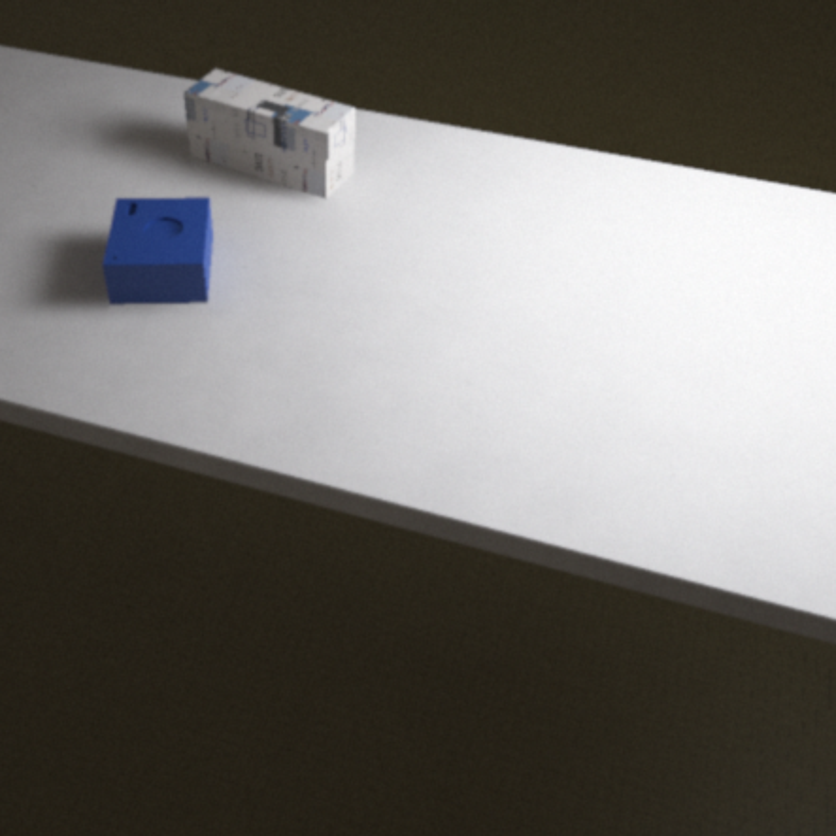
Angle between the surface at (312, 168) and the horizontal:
90 degrees
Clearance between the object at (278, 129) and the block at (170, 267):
13 centimeters
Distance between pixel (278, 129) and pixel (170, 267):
25 centimeters
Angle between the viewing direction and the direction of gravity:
46 degrees
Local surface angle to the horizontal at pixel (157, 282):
90 degrees
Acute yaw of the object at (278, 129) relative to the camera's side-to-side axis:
26 degrees
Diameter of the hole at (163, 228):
4 centimeters
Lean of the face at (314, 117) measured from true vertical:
89 degrees
